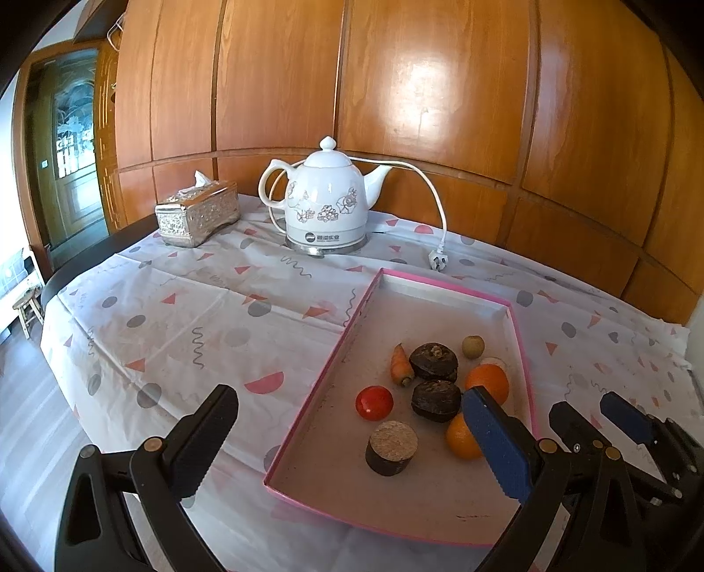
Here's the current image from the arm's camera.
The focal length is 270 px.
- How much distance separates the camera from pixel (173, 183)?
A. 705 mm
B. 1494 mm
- A.
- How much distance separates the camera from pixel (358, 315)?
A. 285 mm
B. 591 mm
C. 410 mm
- A.
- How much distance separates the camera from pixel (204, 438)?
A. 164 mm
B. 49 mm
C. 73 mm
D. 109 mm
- C.
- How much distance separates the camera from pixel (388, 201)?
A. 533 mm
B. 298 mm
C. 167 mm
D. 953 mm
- A.
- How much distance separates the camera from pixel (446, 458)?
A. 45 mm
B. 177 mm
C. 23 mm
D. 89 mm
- B.
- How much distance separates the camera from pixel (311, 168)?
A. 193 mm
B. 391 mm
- B.
